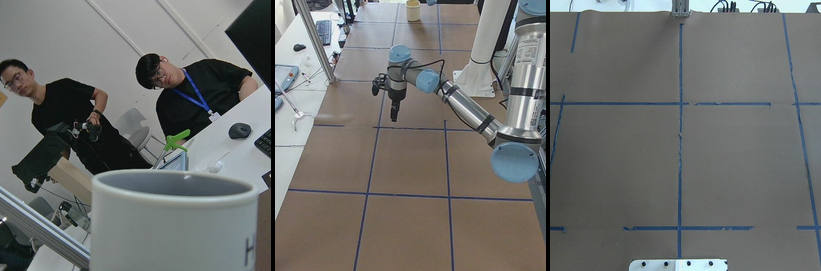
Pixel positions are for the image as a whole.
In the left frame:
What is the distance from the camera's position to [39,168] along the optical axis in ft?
4.80

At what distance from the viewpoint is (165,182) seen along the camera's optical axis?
170mm

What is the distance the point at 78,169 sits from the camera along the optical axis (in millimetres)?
1546

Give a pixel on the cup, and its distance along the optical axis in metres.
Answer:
(172, 226), 0.103 metres

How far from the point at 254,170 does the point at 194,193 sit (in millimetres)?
754

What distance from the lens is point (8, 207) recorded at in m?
0.71

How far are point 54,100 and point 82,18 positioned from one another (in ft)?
3.20

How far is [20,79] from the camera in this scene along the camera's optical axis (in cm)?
171.4

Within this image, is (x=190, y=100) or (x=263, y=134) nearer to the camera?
(x=263, y=134)

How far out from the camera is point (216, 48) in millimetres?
2294

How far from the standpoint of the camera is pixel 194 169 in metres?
1.10

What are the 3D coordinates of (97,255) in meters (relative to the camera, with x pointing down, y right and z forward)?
(0.054, -0.017, 0.118)

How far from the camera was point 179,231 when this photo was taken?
0.10 meters

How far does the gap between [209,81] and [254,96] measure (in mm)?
341

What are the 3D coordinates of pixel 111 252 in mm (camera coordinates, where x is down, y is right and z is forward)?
(50, -10, 112)

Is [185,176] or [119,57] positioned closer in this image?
[185,176]

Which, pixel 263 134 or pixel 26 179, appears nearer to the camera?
pixel 263 134

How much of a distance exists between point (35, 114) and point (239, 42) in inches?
64.95
